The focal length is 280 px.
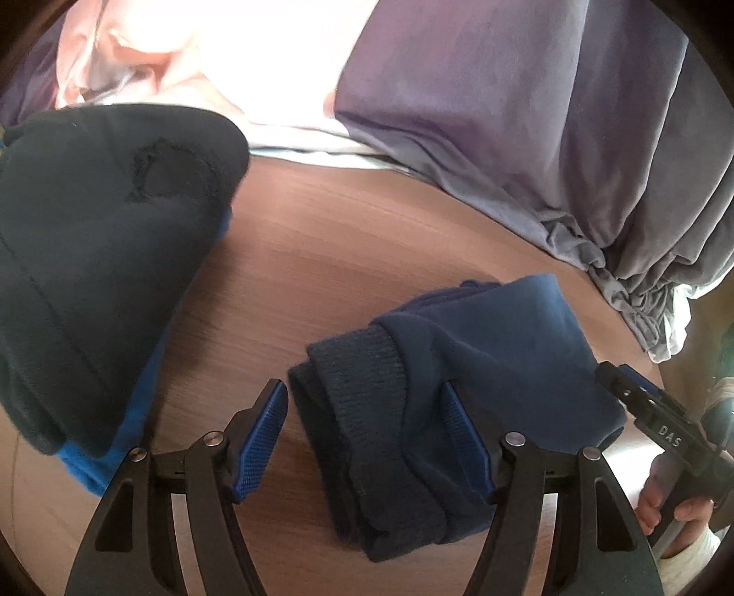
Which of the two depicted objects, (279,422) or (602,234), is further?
(602,234)

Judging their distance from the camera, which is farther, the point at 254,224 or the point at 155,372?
the point at 254,224

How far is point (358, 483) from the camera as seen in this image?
9.7cm

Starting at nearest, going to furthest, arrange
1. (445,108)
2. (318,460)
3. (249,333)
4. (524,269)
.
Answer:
(318,460) → (249,333) → (445,108) → (524,269)

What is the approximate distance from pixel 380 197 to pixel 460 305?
0.184 meters

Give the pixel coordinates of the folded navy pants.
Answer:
[508, 366]

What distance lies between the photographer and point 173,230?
95 mm

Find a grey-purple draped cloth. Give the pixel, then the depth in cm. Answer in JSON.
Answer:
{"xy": [528, 129], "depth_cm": 22.8}

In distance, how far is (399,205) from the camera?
0.945 feet

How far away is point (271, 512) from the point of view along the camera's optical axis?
0.347 feet

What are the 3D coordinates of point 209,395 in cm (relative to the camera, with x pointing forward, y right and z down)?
(12.9, -8.3, 4.6)

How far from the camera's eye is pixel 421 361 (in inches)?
4.49

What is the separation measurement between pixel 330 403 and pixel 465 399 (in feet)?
0.171

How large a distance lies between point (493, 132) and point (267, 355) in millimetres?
319

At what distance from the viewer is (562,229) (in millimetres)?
386

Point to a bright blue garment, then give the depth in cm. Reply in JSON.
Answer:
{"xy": [138, 399], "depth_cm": 9.2}

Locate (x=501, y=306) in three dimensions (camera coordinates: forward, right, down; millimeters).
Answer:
(158, 83, -2)

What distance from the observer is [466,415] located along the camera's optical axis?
0.089m

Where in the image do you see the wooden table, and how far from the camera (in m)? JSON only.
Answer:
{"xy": [321, 257], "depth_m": 0.209}

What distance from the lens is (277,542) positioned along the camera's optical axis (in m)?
0.097

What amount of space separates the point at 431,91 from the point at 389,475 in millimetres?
330
